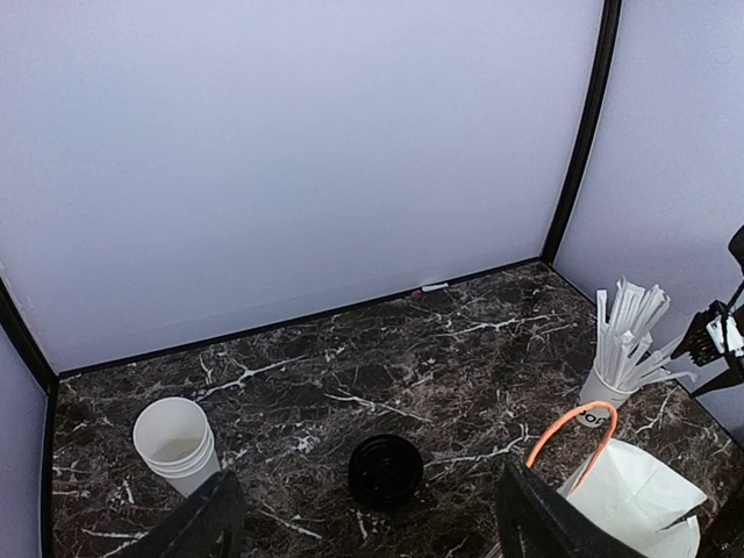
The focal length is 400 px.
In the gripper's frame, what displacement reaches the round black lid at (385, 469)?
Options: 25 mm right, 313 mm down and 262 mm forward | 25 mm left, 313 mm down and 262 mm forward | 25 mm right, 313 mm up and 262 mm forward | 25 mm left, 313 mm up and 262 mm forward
25 mm right, 313 mm down and 262 mm forward
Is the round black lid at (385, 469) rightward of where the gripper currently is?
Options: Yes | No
Yes
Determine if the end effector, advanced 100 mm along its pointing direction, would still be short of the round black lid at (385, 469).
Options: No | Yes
Yes
